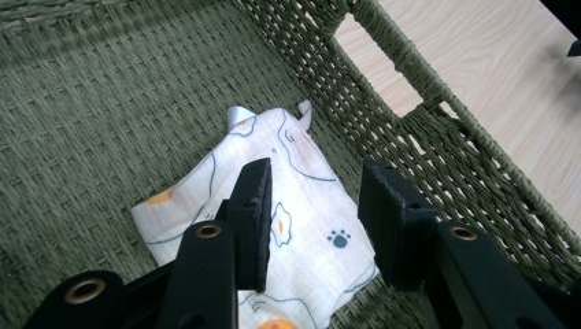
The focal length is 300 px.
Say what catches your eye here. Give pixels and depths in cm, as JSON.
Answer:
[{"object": "basket floor", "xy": [103, 117], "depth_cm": 22.7}, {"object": "cloth", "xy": [311, 206], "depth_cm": 23.0}]

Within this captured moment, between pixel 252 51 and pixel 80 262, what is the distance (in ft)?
0.725

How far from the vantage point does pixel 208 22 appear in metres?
0.284

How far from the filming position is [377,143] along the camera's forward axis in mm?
247

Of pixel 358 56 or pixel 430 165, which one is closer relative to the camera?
pixel 430 165

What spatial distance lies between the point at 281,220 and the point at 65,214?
5.78 inches

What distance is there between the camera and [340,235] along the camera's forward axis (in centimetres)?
23.0

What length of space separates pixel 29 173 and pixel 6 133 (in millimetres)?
34

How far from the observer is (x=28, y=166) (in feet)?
0.662

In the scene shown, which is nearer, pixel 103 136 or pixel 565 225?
pixel 565 225

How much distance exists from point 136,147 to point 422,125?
210 mm

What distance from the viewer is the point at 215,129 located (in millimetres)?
251

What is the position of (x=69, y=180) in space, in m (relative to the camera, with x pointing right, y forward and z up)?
(-0.155, 0.206, -0.011)

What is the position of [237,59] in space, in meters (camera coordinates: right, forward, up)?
(-0.050, 0.279, 0.099)

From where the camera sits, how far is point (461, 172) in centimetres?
19.9

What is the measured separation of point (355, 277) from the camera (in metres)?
0.224

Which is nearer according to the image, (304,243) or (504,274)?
(504,274)

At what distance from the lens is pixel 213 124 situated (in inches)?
9.87
